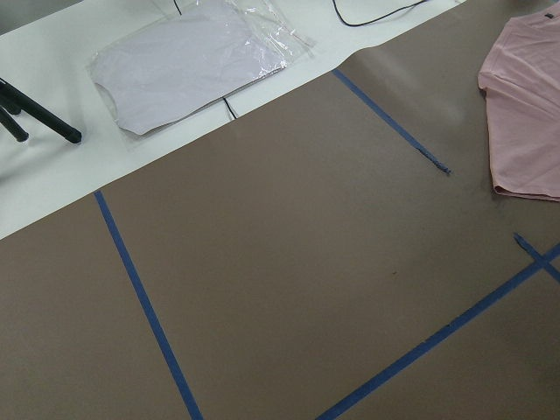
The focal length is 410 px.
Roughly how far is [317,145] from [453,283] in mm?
252

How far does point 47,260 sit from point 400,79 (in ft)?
1.827

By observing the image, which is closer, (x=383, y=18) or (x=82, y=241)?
(x=82, y=241)

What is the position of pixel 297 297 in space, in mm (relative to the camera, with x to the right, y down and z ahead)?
(20, 96, 461)

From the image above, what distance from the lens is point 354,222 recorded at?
50.2cm

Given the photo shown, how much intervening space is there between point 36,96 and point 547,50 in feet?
3.087

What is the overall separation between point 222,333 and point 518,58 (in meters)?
0.590

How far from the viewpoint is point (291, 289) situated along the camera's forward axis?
46.6cm

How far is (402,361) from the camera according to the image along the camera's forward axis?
0.415 metres

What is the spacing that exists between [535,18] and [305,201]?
0.509 m

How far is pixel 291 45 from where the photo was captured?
846mm

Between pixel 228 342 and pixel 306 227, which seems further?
pixel 306 227

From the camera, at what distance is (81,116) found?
0.795m

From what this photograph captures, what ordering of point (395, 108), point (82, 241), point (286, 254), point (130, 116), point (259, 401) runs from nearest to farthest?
1. point (259, 401)
2. point (286, 254)
3. point (82, 241)
4. point (395, 108)
5. point (130, 116)

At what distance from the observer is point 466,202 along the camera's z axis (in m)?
0.501

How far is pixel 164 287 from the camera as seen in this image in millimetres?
483

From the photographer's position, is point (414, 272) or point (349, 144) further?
point (349, 144)

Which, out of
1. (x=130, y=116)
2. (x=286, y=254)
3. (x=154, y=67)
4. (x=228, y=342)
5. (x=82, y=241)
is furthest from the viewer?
(x=154, y=67)

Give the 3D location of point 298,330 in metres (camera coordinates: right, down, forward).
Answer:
(0.020, 0.128, 0.441)

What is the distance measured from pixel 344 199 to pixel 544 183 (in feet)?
0.812

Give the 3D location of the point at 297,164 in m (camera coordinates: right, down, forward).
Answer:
(0.023, -0.065, 0.557)

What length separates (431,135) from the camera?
0.560m

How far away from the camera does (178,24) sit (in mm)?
912
